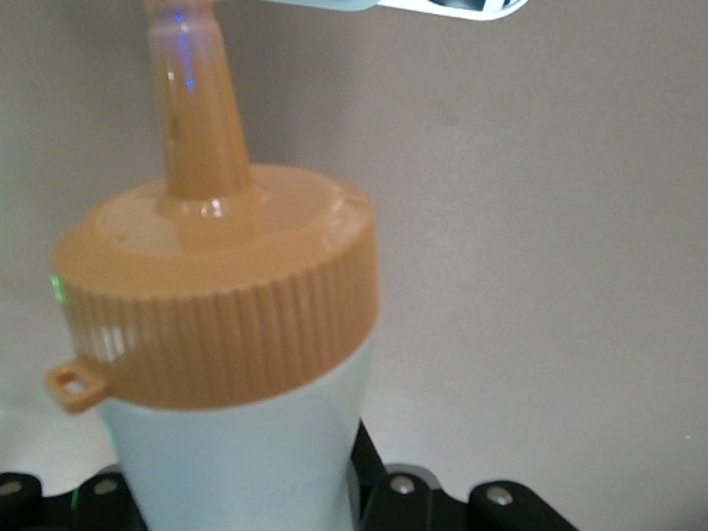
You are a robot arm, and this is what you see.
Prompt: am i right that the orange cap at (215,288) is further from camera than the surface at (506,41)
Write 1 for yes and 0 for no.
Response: 0

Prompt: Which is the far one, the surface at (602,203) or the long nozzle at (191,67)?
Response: The surface at (602,203)

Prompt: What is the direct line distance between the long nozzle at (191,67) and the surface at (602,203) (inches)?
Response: Approx. 9 inches

